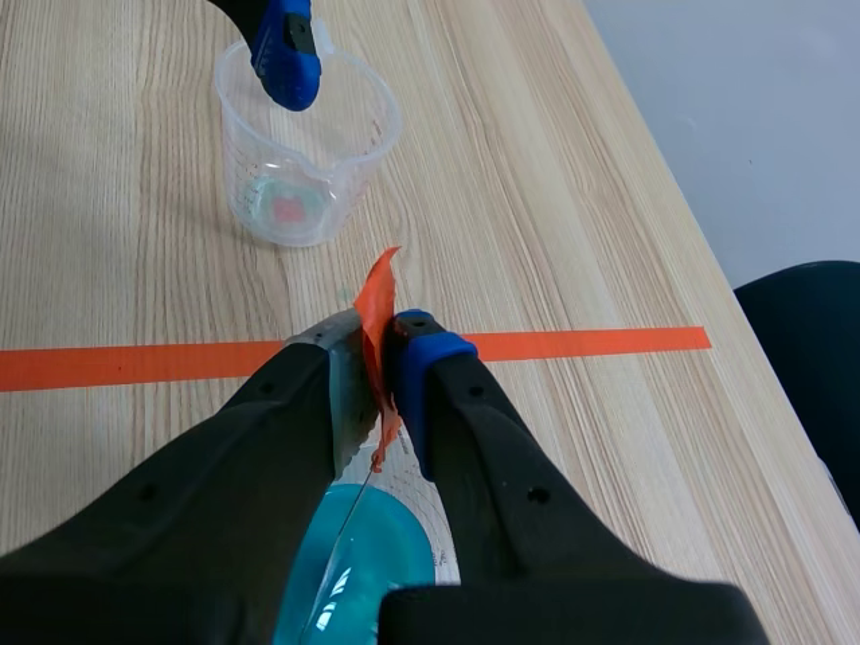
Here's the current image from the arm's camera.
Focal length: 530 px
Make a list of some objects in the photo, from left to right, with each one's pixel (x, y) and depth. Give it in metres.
orange tape strip: [31, 370]; 0.239 m
clear plastic measuring cup: [293, 179]; 0.254 m
black chair: [805, 319]; 0.475 m

